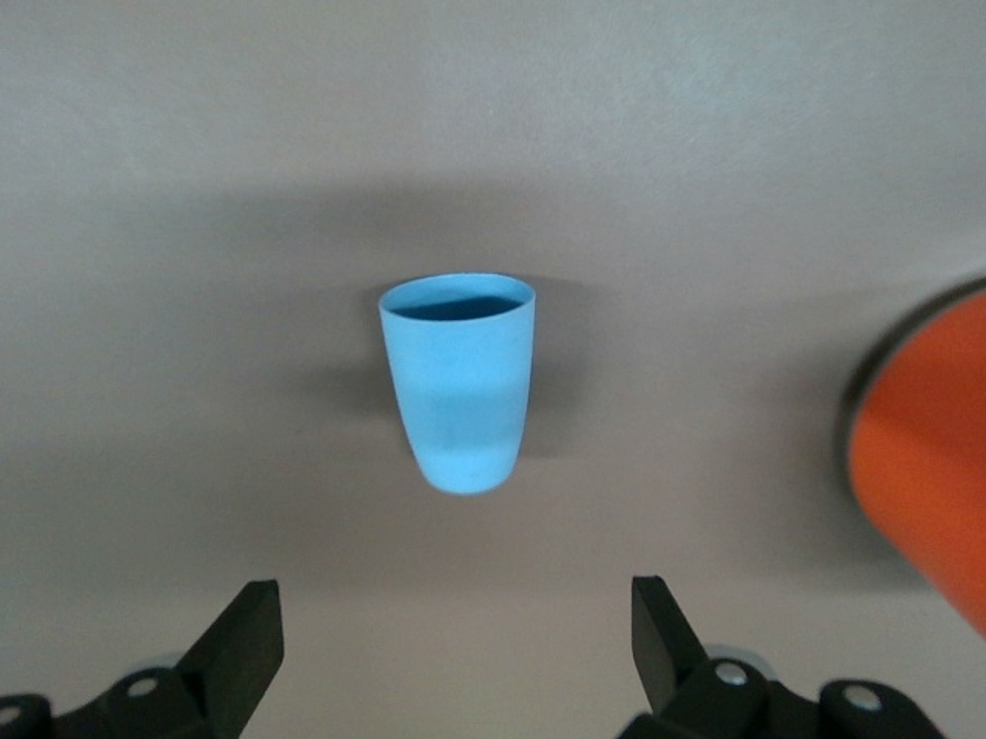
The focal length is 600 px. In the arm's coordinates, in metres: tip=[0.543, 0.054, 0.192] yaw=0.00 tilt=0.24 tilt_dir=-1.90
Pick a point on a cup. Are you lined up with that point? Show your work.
Cup: at (458, 381)
Spot straight below the gripper: (491, 405)
Gap right in the image ~ -0.015 m
Gap up in the image ~ 0.014 m
Image right, in the arm's axes = (cos(yaw), sin(yaw)) = (cos(0.00), sin(0.00)) = (1.000, 0.000)
Image up, in the arm's axes = (-sin(yaw), cos(yaw)) = (0.000, 1.000)
Move = gap right * image right + gap up * image up = -0.015 * (1.000, 0.000) + 0.014 * (0.000, 1.000) = (-0.015, 0.014) m
Target = tip + move = (0.543, 0.054) + (-0.015, 0.014) = (0.528, 0.068) m
Distance to move = sqrt((-0.015)**2 + 0.014**2) = 0.021 m
Lined up (within 0.02 m)? 0.021 >= 0.02, so no
